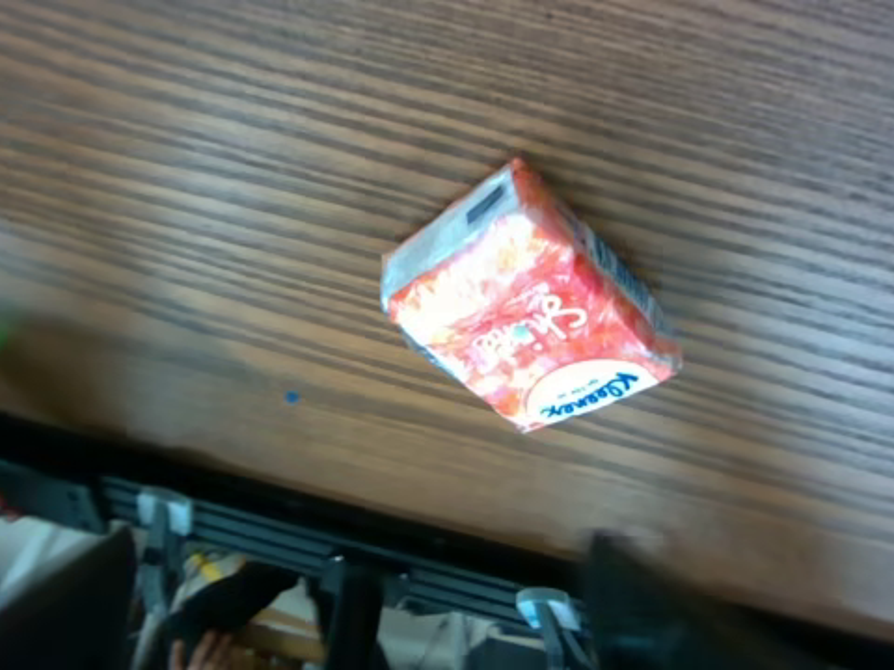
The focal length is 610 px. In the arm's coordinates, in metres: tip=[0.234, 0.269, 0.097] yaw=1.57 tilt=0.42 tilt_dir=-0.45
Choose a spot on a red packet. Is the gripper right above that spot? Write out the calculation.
Red packet: at (516, 300)
Spot straight below the gripper: (436, 180)
Error right in the image ≈ 0.025 m
Error up in the image ≈ -0.017 m
Image right, in the arm's axes = (cos(yaw), sin(yaw)) = (cos(1.57), sin(1.57)) = (0.001, 1.000)
Image up, in the arm's axes = (-sin(yaw), cos(yaw)) = (-1.000, 0.001)
Move = error right * image right + error up * image up = 0.025 * (0.001, 1.000) + (-0.017) * (-1.000, 0.001) = (0.017, 0.025) m
Goal = tip + move = (0.234, 0.269) + (0.017, 0.025) = (0.251, 0.294) m
Length of the move = sqrt(0.017^2 + 0.025^2) = 0.030 m
Lined up (within 0.02 m)? 0.030 >= 0.02, so no
